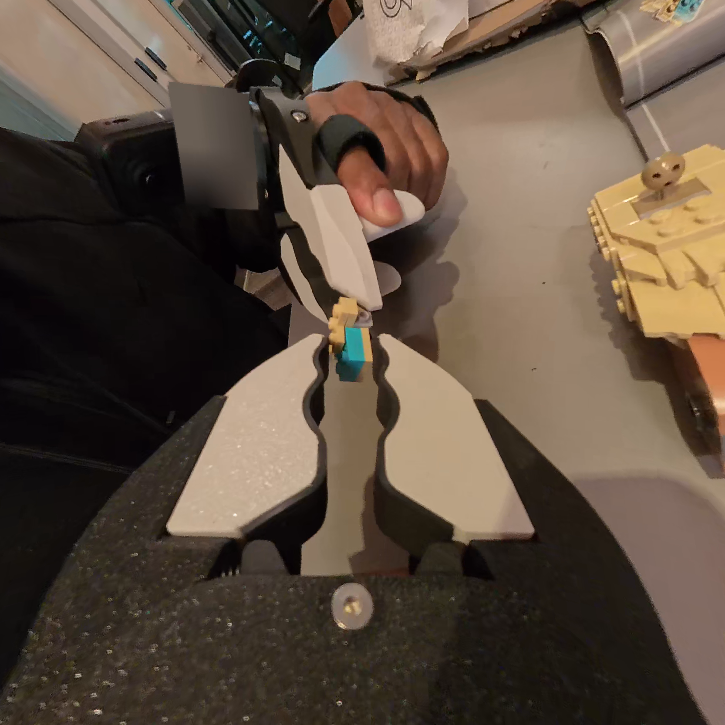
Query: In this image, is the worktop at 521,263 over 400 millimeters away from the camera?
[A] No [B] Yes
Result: A
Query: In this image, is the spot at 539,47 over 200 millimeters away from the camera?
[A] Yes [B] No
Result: A
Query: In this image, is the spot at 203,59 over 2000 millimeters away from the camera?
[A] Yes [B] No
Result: A
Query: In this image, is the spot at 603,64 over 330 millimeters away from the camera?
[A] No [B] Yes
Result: A
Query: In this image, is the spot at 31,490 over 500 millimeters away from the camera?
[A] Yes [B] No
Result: B
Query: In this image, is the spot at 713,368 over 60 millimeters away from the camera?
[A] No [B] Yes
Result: B
